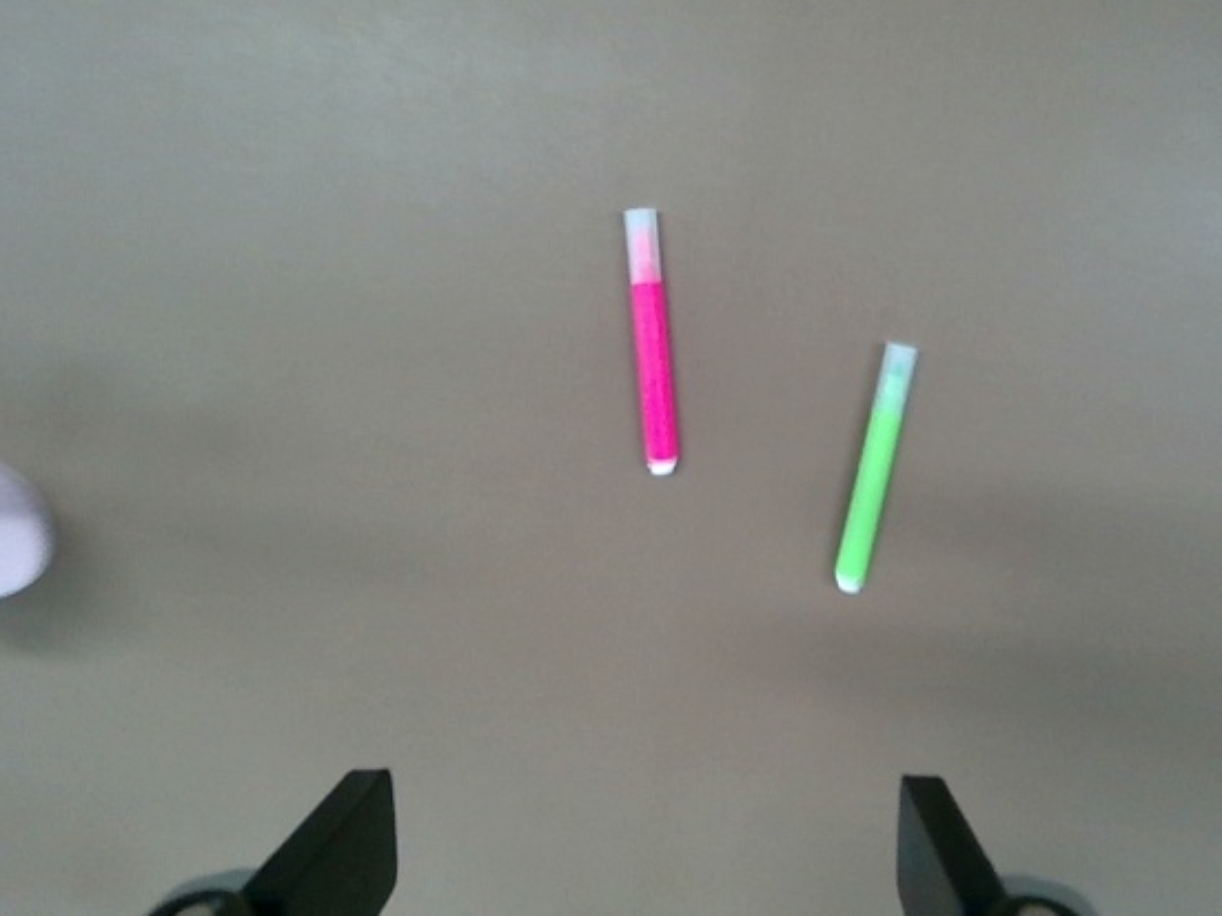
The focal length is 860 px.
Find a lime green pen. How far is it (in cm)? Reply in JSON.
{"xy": [897, 369], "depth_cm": 42.8}
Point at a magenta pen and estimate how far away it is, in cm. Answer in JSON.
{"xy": [642, 220], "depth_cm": 41.5}
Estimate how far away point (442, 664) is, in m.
0.486
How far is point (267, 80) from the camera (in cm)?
41.1
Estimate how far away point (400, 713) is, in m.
0.495
